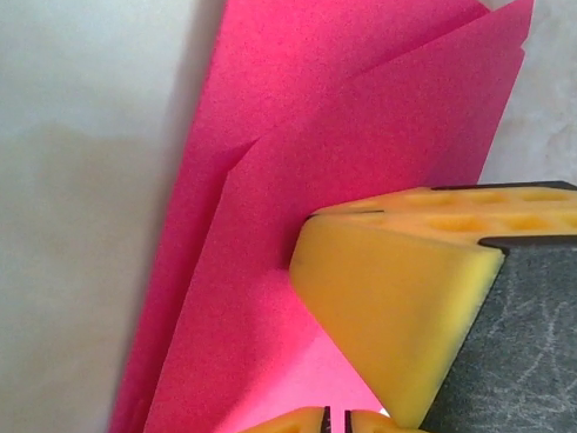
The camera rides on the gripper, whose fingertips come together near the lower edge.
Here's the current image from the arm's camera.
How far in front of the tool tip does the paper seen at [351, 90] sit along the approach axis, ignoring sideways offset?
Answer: 2.8 cm.
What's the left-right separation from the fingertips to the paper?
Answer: 0.2 cm right.
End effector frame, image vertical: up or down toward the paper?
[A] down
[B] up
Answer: B
